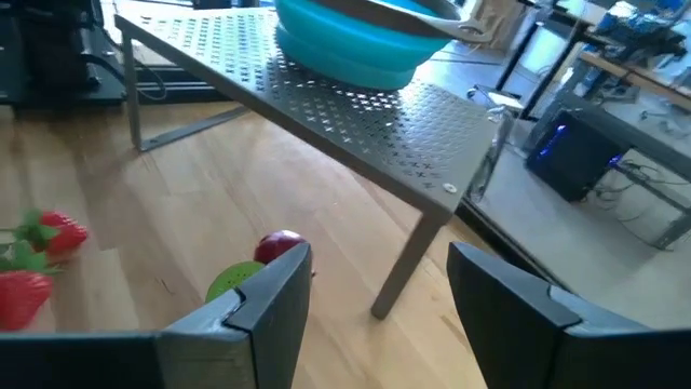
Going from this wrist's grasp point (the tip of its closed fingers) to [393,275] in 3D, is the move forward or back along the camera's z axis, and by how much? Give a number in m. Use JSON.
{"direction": "forward", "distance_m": 0.160}

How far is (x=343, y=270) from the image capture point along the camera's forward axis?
333mm

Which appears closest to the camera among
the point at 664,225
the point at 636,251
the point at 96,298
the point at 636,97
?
the point at 96,298

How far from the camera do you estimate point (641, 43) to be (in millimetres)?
2625

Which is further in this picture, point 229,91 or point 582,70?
point 582,70

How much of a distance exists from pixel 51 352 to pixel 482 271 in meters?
0.078

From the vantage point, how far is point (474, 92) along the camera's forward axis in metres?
3.573

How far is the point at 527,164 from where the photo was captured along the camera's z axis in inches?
111.15

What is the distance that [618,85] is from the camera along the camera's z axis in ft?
9.321

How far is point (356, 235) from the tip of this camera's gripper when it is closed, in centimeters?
26.6

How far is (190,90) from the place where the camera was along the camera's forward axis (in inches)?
18.14

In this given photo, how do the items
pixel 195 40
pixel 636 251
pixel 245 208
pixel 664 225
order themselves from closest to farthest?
pixel 195 40
pixel 245 208
pixel 636 251
pixel 664 225

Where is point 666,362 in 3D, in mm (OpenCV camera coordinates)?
(37, 20, 41)

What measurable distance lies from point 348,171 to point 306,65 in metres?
0.185

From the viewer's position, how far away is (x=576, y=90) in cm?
292.7

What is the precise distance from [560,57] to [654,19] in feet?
2.172

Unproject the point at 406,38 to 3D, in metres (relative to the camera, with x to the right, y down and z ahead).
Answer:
(0.040, -0.116, 0.259)

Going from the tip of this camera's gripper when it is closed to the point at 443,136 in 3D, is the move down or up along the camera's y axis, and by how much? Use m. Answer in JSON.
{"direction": "up", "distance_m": 0.067}

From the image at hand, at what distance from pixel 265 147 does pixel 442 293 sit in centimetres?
27.3

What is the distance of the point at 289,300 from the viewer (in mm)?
78

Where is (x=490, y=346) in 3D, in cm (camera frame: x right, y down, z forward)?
(3.2, 3.5, 8.1)

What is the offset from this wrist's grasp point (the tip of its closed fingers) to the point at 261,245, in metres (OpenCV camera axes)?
(-0.083, 0.023, 0.172)

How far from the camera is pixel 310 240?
34.9cm

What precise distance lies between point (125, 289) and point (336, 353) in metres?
0.165

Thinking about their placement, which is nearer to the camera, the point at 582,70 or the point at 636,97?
the point at 582,70

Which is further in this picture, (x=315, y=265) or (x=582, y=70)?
(x=582, y=70)

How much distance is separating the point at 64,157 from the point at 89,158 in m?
0.020
